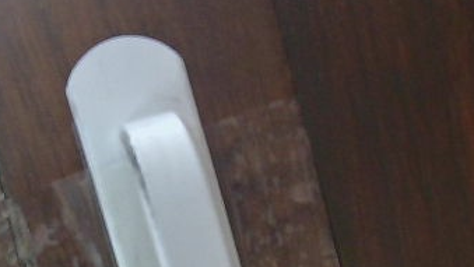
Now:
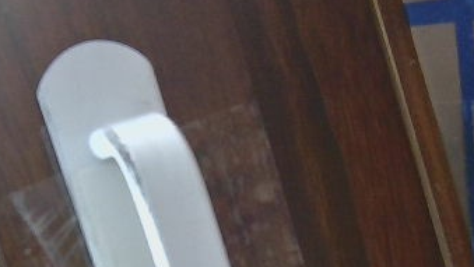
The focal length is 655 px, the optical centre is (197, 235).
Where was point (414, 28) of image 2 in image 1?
out of view
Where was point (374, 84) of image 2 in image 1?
out of view
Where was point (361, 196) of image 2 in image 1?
out of view
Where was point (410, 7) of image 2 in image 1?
out of view
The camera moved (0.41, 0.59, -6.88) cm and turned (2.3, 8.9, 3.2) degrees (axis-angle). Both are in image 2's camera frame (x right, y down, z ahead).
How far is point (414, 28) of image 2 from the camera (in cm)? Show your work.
Same point in image 1: out of view, so can't triangulate
Depth ≈ 27.7 cm
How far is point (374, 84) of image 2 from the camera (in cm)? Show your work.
Same point in image 1: out of view, so can't triangulate
Depth ≈ 27.6 cm
